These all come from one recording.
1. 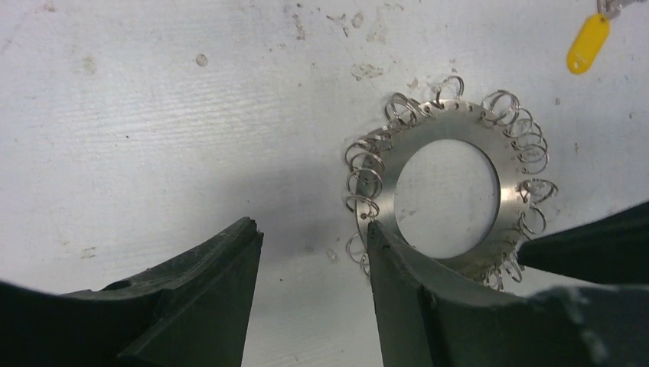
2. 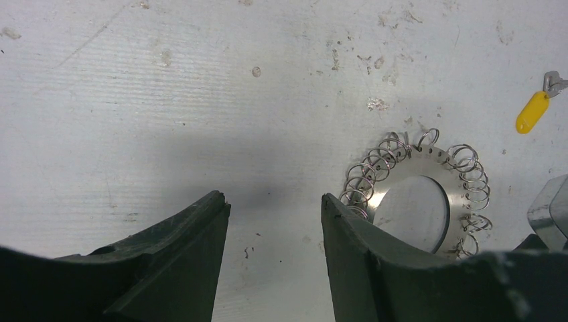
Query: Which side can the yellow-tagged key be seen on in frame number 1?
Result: right
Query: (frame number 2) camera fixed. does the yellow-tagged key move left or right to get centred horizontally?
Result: left
